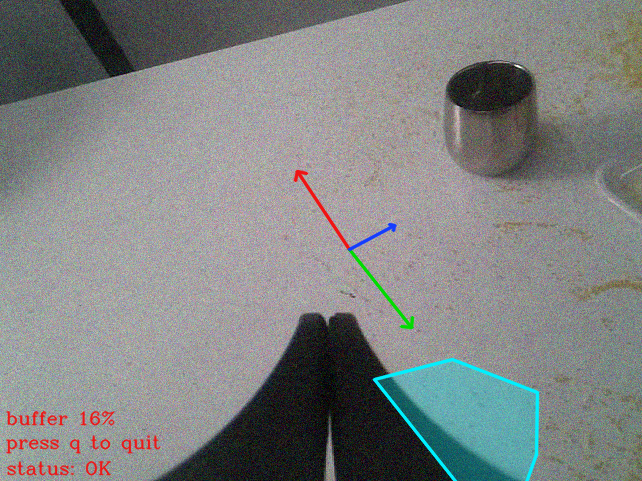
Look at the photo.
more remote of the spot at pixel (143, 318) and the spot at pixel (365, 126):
spot at pixel (365, 126)
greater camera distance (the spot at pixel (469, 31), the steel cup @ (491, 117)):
spot at pixel (469, 31)
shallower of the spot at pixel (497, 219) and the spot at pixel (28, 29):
spot at pixel (497, 219)
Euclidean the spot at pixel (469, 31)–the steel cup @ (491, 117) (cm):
25.1
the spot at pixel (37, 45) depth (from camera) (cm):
104.3
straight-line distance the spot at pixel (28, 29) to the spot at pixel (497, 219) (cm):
103.9
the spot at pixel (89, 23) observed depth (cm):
106.4
